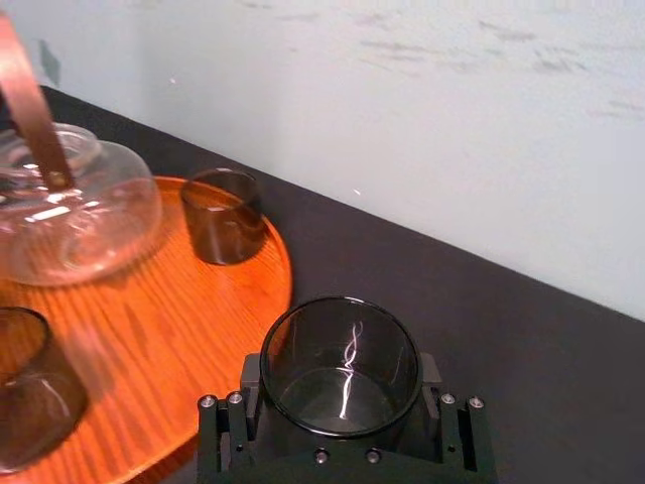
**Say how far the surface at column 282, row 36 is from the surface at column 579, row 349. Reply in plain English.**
Taking depth into account, the surface at column 282, row 36 and the surface at column 579, row 349 are 0.376m apart.

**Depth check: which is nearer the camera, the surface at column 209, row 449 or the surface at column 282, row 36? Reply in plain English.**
In this photo, of the surface at column 209, row 449 and the surface at column 282, row 36, the one closer to the camera is the surface at column 209, row 449.

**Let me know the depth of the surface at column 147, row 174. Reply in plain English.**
The range from the camera to the surface at column 147, row 174 is 0.339m.

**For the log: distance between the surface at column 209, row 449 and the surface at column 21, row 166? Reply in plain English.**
distance from the surface at column 209, row 449 to the surface at column 21, row 166 is roughly 0.256m

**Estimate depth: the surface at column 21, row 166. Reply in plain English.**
The surface at column 21, row 166 has a depth from the camera of 0.278m.

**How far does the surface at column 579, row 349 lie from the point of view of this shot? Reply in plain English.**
The camera sees the surface at column 579, row 349 at a depth of 0.285m.

